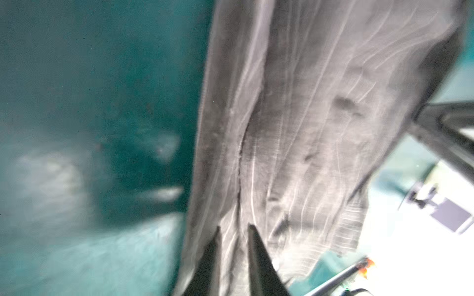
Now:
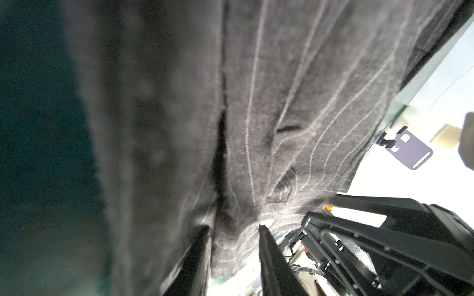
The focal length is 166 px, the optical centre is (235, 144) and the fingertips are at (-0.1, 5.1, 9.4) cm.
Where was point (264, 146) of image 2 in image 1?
[261, 208]
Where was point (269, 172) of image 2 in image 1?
[266, 224]
